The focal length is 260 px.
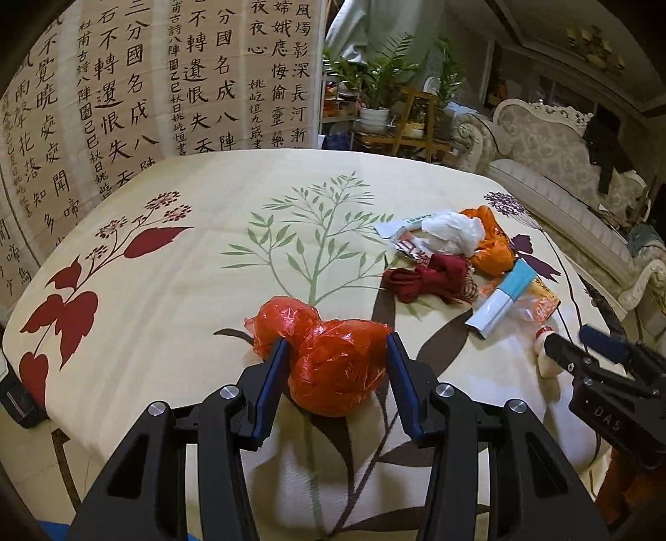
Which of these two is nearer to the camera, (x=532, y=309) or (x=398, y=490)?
(x=398, y=490)

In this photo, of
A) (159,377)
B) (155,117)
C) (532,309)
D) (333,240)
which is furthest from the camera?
(155,117)

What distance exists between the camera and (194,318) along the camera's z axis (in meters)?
0.162

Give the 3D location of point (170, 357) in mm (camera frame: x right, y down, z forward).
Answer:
(-110, 52, 138)

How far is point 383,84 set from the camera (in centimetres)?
98.3

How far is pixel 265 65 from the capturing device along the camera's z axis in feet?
2.124

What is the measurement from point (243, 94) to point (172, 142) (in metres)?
0.296

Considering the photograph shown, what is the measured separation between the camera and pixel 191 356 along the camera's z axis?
141mm

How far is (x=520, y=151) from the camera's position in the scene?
57.84 inches

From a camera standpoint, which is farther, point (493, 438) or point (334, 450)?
point (334, 450)

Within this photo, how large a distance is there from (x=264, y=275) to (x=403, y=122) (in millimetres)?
1199

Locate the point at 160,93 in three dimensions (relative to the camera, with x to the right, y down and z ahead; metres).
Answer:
(-0.541, -0.573, 0.485)

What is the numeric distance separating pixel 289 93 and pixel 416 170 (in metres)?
0.730

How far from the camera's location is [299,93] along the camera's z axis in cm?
81.7

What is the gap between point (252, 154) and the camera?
0.422m

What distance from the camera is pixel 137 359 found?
0.430ft

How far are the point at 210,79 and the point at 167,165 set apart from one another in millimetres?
455

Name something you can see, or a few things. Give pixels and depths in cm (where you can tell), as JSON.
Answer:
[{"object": "floral cream tablecloth", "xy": [200, 258], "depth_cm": 20.7}, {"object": "calligraphy screen", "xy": [125, 83]}, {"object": "crumpled red plastic bag", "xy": [333, 366], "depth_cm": 10.6}]
